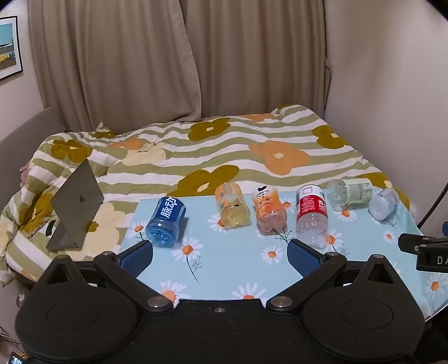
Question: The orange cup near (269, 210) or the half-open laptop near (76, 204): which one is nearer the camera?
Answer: the orange cup

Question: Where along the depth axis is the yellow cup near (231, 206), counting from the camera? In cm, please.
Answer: 39.8 centimeters

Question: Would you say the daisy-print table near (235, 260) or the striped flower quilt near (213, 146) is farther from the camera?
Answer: the striped flower quilt

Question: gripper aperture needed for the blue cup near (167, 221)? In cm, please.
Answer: 5.9 centimeters

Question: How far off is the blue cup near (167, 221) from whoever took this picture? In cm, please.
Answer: 37.9 centimeters

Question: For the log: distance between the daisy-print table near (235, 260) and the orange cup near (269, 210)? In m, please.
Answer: 0.112 meters

